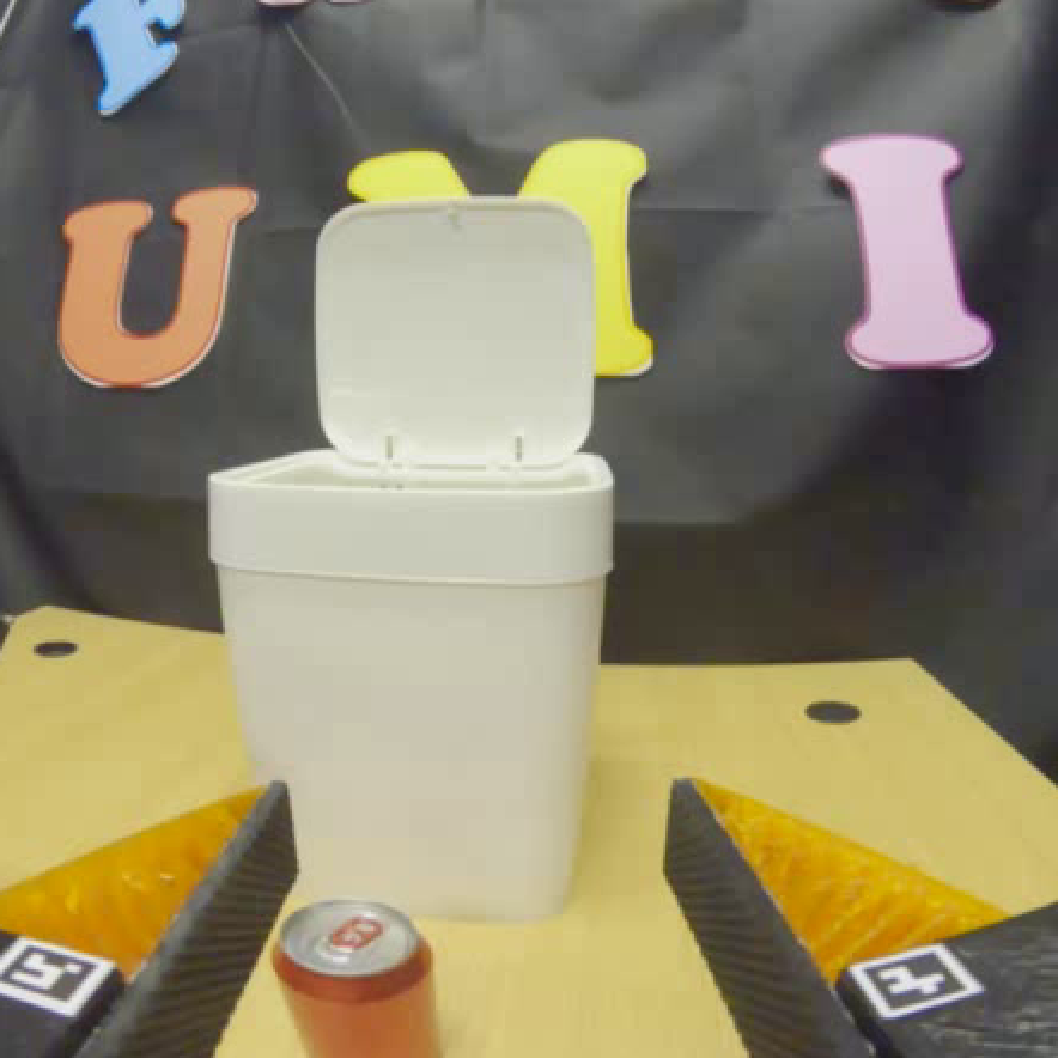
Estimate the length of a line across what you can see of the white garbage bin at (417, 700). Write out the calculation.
Physical span ≈ 19.3 cm
Opposite edges: (211, 560), (611, 560)
Span in the image = 611 - 211 = 400 px
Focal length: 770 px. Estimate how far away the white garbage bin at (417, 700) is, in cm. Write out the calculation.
Distance from the camera = focal length * physical span / span in the image = 770 * 19.3 / 400 = 37.2 cm
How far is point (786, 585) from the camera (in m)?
0.794
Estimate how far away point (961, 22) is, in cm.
65.2
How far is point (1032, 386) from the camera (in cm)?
68.6
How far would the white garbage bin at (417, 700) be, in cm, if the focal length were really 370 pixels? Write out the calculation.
Distance from the camera = focal length * physical span / span in the image = 370 * 19.3 / 400 = 17.9 cm
